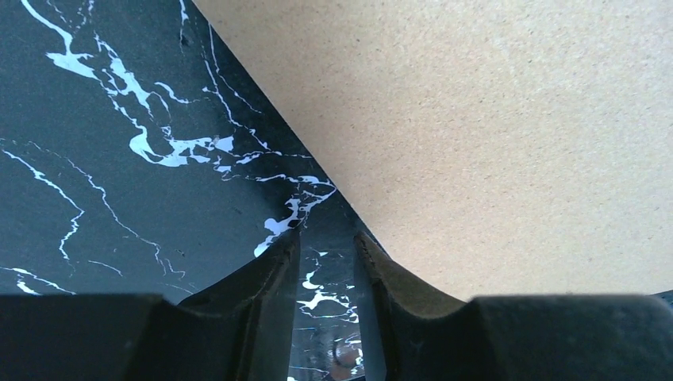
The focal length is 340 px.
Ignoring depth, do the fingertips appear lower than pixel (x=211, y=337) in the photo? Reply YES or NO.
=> NO.
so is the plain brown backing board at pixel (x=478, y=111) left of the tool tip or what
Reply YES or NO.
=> NO.
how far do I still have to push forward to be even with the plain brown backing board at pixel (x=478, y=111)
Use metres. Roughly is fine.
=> Something like 0.01 metres.
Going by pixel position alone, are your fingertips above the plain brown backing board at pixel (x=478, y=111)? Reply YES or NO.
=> NO.
